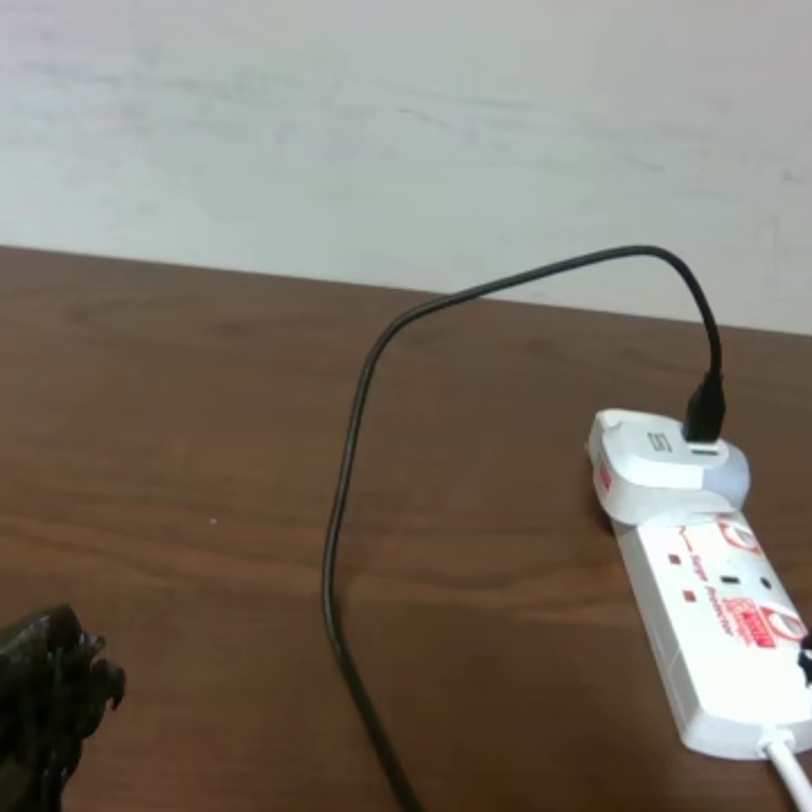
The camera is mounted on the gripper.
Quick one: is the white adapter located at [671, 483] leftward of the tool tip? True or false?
false
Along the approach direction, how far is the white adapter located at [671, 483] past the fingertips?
8.7 in
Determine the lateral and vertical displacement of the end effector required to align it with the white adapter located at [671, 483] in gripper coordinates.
4.1 in to the right, 4.1 in down
